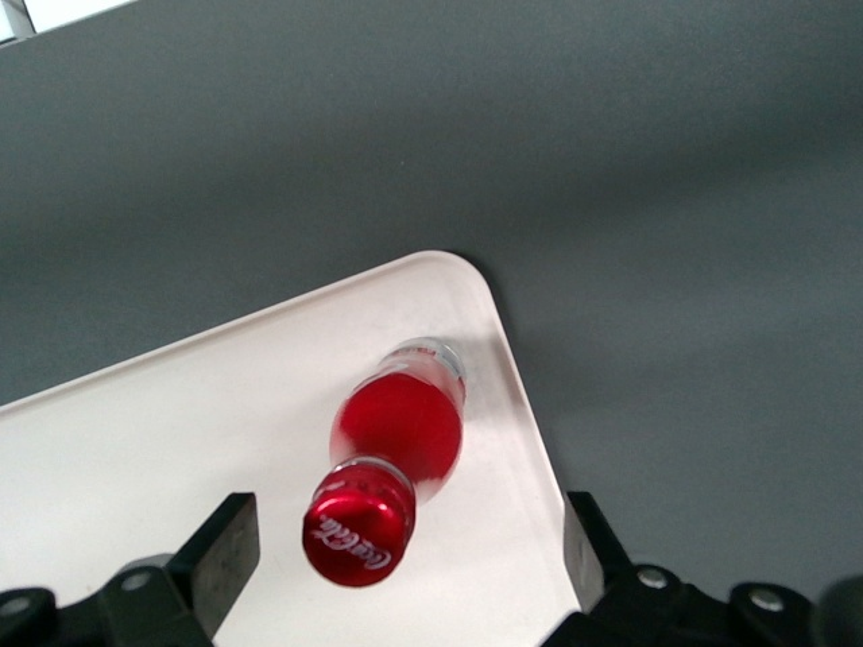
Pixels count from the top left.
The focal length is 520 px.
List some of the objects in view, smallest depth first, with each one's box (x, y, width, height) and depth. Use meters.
1. red Coca-Cola bottle: [302, 338, 163, 248]; 0.176 m
2. white tray: [0, 252, 601, 395]; 0.316 m

